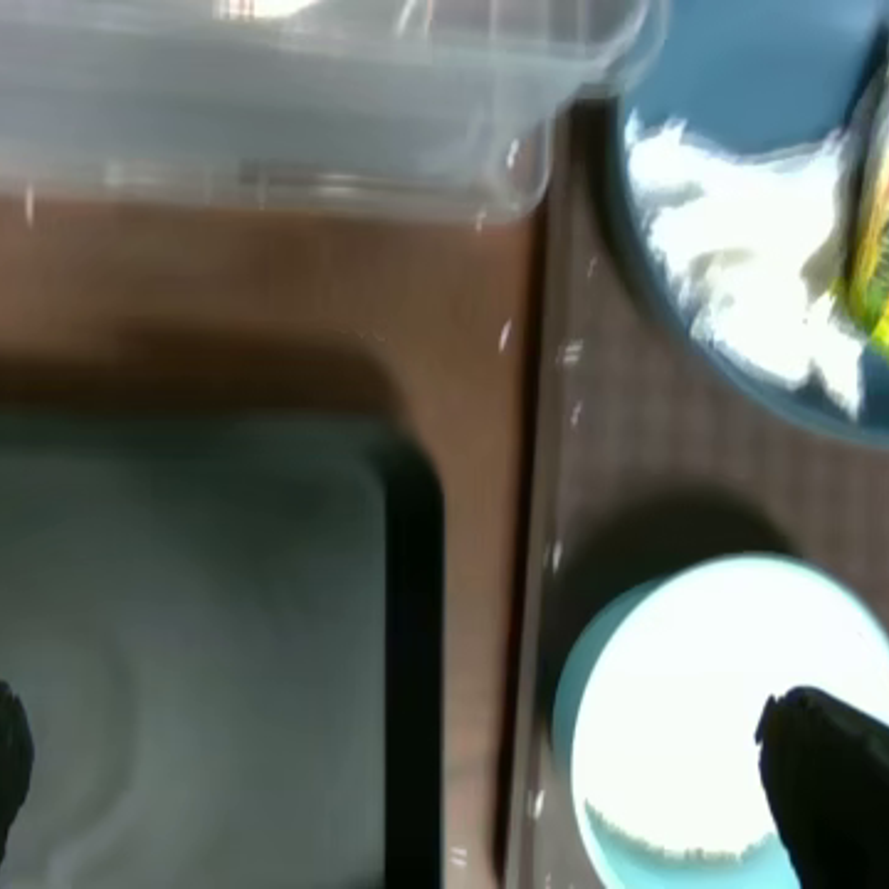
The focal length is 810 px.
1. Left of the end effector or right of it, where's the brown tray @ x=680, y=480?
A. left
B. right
B
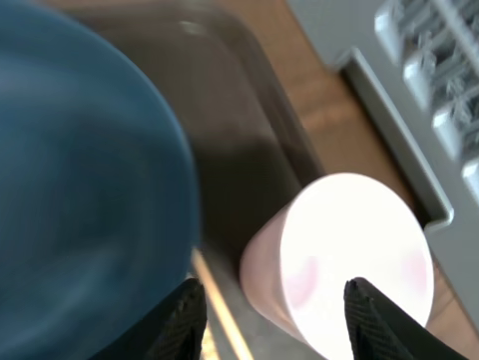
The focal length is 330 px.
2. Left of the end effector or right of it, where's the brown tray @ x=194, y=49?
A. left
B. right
A
